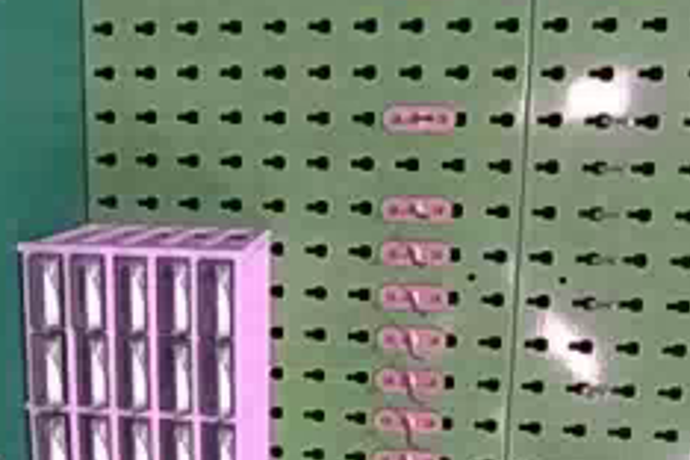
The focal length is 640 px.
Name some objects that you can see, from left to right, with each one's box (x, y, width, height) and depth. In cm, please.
pink pegboard hook: [374, 410, 68, 26]; 73.9 cm
pink pegboard hook: [377, 369, 68, 29]; 72.8 cm
pink pegboard hook: [380, 327, 68, 33]; 72.1 cm
pink pegboard hook: [380, 242, 71, 26]; 71.3 cm
pink pegboard hook: [380, 283, 74, 30]; 71.9 cm
pink pegboard hook: [383, 103, 74, 33]; 69.2 cm
pink pegboard hook: [383, 198, 74, 26]; 70.9 cm

